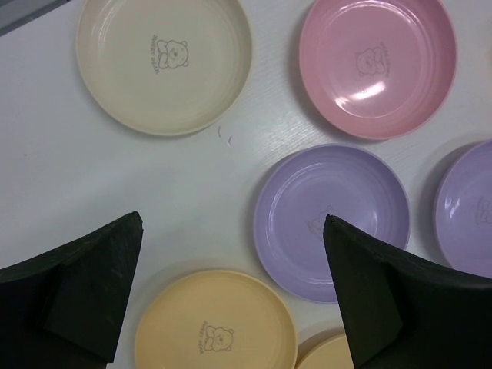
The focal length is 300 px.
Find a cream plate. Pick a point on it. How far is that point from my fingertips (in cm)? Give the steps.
Where the fingertips would meet: pixel (235, 222), depth ≈ 14.9 cm
Cream plate: pixel (164, 63), depth ≈ 35.9 cm
Ahead = object depth - fingertip depth = 35.9 - 14.9 = 21.0 cm
Right of the fingertips ≈ -9.5 cm
Down from the fingertips ≈ -16.4 cm
Total distance = √(ahead² + right² + down²) = √(21.0² + (-9.5)² + (-16.4)²) = 28.3 cm
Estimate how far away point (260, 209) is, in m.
0.38
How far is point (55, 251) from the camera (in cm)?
9.5
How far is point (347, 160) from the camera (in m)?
0.38
